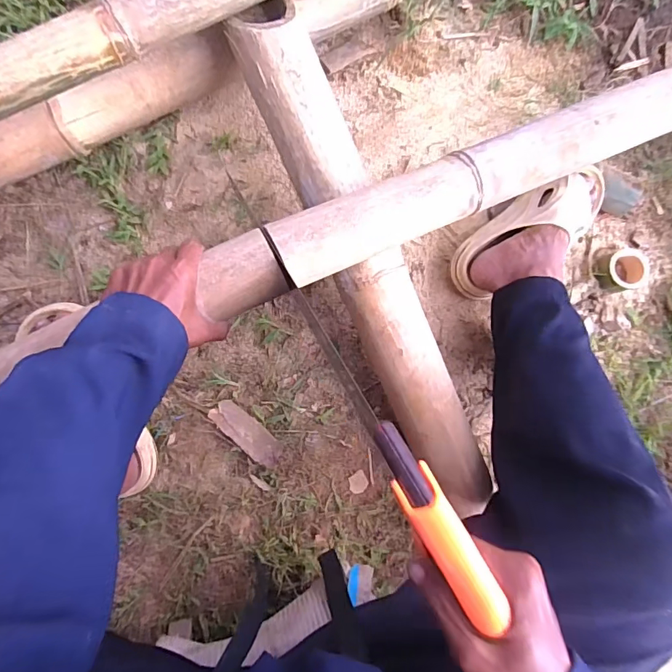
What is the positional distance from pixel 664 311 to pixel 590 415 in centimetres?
37.7

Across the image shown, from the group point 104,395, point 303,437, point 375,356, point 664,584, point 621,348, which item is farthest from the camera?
point 621,348

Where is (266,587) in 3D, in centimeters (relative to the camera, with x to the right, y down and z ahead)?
(-9.7, 35.1, 63.3)

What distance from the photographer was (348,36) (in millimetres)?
675

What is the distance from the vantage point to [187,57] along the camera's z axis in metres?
0.562

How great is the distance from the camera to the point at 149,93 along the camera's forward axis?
570 mm

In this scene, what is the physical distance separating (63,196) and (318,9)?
427 mm

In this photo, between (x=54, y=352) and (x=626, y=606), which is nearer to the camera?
(x=54, y=352)

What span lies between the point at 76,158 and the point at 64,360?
1.250ft

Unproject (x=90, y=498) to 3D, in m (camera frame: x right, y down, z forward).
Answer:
(-0.165, 0.109, 0.305)

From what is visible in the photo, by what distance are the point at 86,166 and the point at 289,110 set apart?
305mm

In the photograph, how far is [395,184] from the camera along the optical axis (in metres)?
0.483

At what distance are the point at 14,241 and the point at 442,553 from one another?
0.659 m

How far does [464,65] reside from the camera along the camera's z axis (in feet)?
2.376

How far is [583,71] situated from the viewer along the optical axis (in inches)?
30.22

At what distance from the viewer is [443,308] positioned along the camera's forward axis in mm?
684

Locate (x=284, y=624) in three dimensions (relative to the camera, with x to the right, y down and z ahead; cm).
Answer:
(-5.8, 32.7, 51.3)

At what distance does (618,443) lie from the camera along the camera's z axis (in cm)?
47.4

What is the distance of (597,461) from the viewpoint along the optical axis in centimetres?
46.1

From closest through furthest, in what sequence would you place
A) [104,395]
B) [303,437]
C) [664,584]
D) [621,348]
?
[104,395] < [664,584] < [303,437] < [621,348]

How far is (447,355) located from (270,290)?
338mm

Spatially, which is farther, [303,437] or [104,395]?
[303,437]
